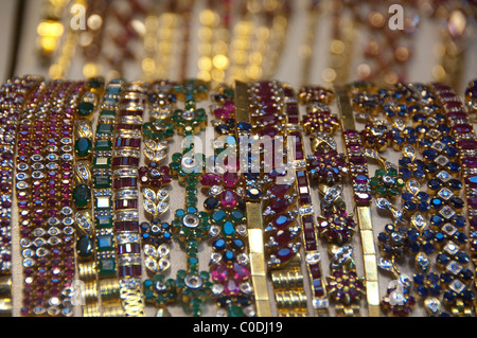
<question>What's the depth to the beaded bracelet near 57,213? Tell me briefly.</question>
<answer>Roughly 0.289 m.</answer>
